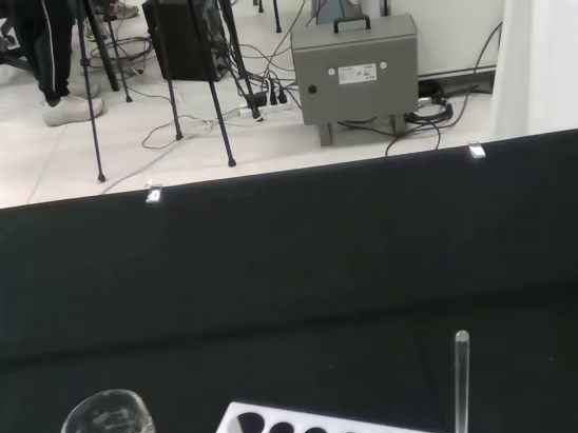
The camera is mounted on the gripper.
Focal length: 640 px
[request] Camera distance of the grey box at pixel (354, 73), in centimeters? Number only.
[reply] 232.1
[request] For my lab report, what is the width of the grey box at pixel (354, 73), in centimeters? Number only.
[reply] 43.3
